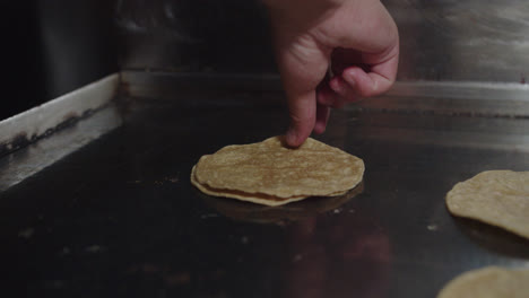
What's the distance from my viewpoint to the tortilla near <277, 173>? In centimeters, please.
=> 62.8 cm
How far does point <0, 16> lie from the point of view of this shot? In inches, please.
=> 28.3 in
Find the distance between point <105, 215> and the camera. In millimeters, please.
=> 581 mm
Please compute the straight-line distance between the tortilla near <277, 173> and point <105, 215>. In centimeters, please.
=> 14.6 cm
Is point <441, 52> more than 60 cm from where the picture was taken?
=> yes
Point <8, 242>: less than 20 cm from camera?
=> no
